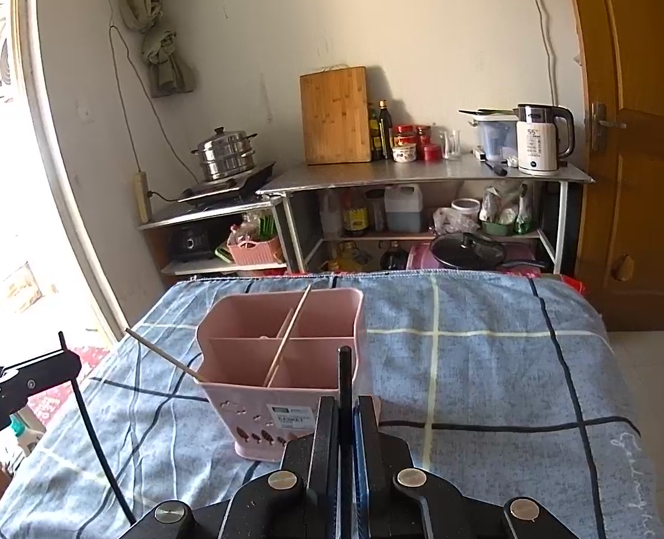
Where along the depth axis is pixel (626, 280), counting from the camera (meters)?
1.155 meters.
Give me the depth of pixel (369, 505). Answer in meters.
0.064 meters.
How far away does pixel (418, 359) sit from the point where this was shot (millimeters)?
417 millimeters.
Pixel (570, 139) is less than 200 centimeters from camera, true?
Yes.
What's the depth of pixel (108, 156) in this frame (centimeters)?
131.5 centimeters.
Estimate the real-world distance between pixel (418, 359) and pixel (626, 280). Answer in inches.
53.3 inches.
